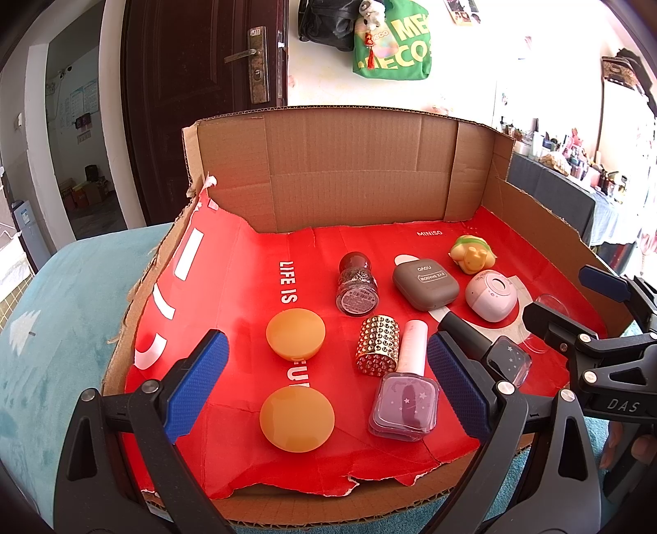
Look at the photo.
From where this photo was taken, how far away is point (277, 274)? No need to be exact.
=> 0.22 meters
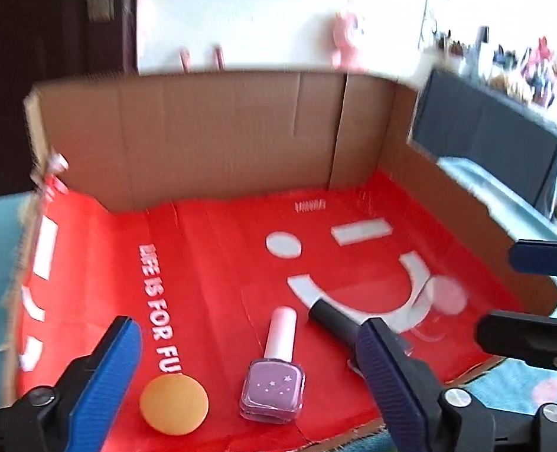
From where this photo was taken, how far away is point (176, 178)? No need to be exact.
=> 0.33 meters
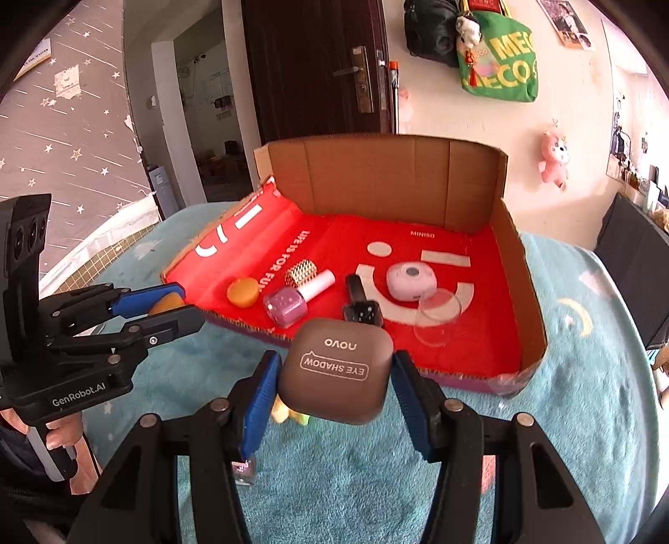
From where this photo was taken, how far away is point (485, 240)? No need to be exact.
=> 0.30 meters
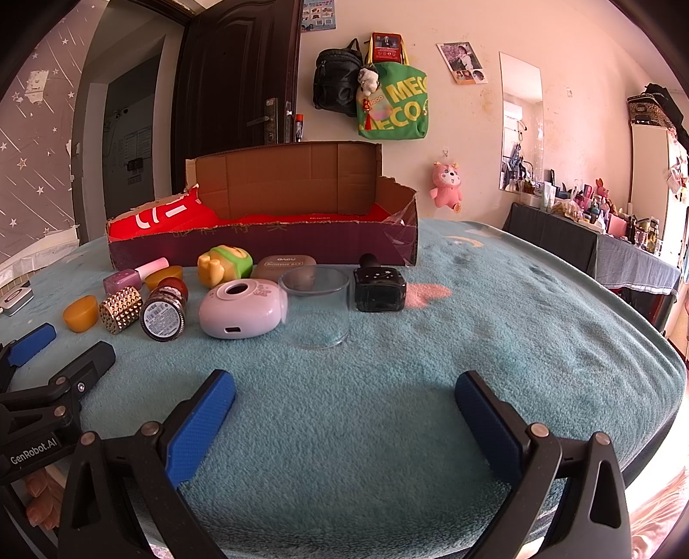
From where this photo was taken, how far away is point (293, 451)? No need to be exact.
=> 0.08 meters
